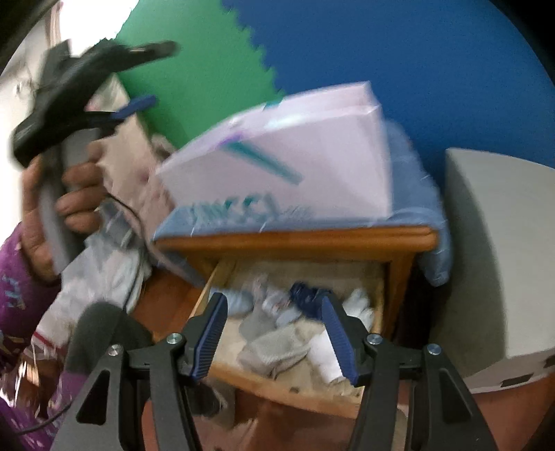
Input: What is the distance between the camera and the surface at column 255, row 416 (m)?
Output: approximately 0.474 meters
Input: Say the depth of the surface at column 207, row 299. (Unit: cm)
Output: approximately 44.5 centimeters
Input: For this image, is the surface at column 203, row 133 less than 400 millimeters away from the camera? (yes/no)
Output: no
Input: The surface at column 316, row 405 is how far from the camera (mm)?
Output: approximately 181 millimeters
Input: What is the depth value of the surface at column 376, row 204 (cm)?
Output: approximately 19.0 centimeters
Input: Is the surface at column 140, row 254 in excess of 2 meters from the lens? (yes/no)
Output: no
